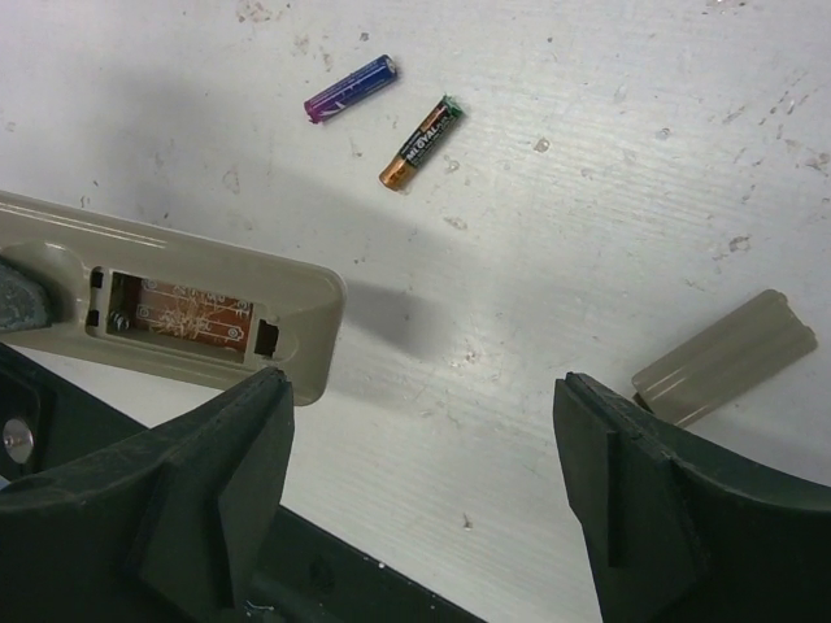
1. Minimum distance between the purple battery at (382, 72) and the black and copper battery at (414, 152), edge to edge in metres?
0.025
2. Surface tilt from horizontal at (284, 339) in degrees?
31
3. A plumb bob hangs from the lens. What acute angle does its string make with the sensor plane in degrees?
63
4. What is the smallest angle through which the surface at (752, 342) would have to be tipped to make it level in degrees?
10
